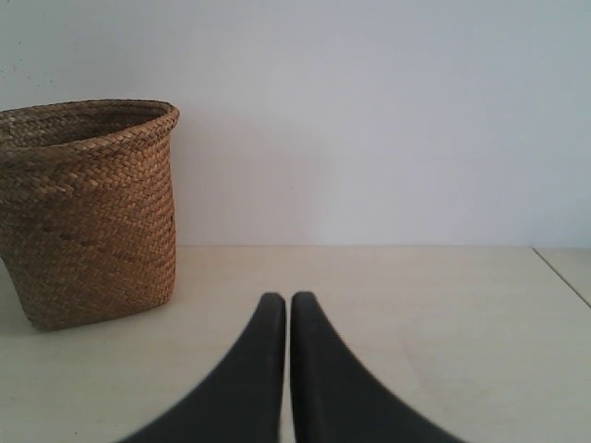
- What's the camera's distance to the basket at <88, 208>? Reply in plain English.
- Measured from the camera, the basket at <88, 208> is 477 mm away.
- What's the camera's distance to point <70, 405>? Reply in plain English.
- Measured from the camera, point <70, 405> is 449 mm away.
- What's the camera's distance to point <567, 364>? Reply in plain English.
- Measured from the camera, point <567, 364> is 494 mm away.
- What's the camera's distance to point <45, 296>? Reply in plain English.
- Measured from the camera, point <45, 296> is 517 mm away.
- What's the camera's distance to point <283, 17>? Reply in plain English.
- Measured from the camera, point <283, 17> is 581 mm away.
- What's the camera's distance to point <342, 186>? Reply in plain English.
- Measured from the camera, point <342, 186> is 686 mm away.
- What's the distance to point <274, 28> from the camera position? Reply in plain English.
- The depth of point <274, 28> is 586 mm.
